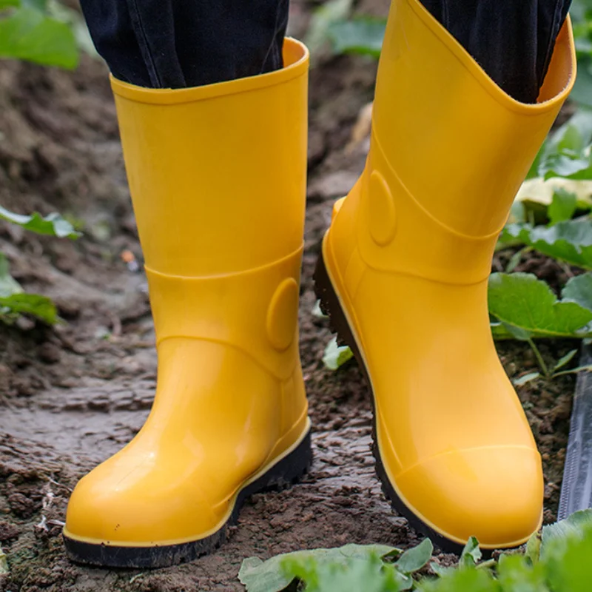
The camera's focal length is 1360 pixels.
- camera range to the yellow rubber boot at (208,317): 84.4 cm
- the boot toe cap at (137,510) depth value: 78.1 cm
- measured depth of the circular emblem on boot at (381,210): 84.0 cm
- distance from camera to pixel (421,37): 77.7 cm
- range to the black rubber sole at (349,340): 89.2 cm
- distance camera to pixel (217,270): 84.1 cm
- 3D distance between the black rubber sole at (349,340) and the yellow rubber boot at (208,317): 10.3 cm
